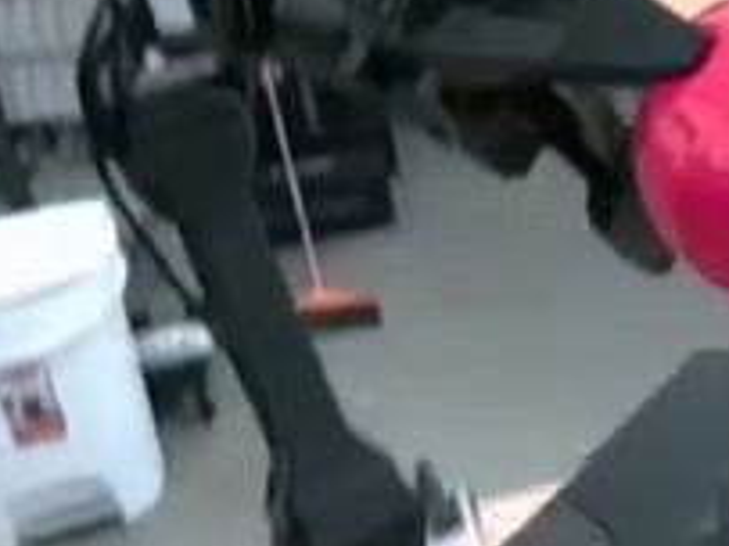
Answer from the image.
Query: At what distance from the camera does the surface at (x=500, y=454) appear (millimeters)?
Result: The camera is 2473mm from the surface at (x=500, y=454).
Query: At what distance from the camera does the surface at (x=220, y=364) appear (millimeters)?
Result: The camera is 3079mm from the surface at (x=220, y=364).
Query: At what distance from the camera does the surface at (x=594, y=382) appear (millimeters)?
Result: The camera is 2635mm from the surface at (x=594, y=382).
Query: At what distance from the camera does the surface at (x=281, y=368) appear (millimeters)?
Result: The camera is 697mm from the surface at (x=281, y=368).
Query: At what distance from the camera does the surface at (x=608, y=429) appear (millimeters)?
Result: The camera is 2459mm from the surface at (x=608, y=429).
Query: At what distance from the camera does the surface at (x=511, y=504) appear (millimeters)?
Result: The camera is 901mm from the surface at (x=511, y=504).
